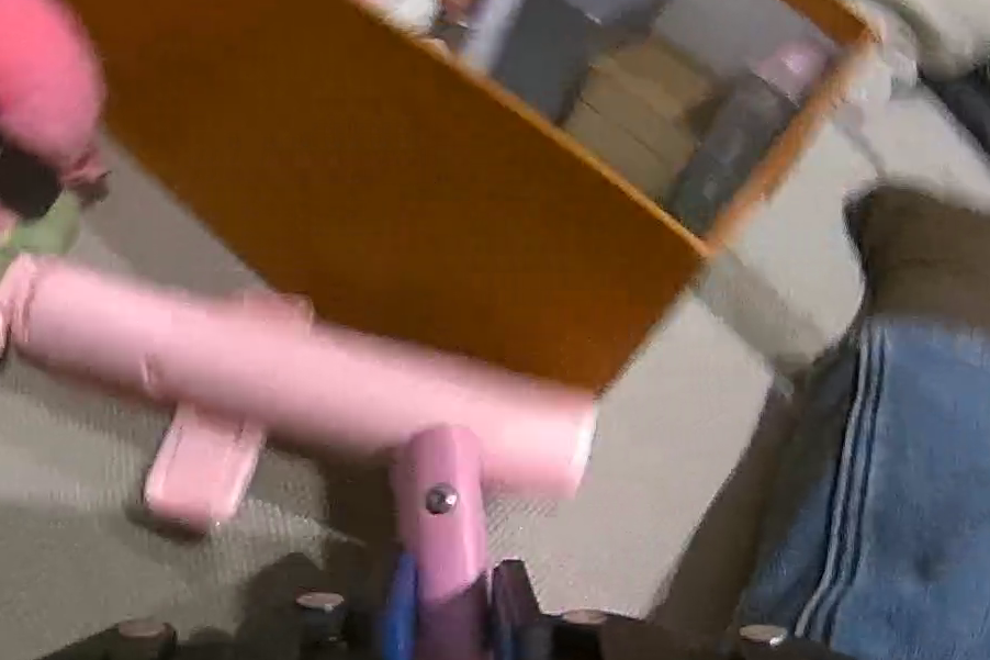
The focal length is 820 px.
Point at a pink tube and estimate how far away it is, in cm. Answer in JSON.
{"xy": [357, 394], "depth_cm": 22.0}
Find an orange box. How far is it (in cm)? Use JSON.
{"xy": [387, 186], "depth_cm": 22.2}
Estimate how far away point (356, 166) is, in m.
0.22
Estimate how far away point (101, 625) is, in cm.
21.0
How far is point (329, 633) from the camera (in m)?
0.10
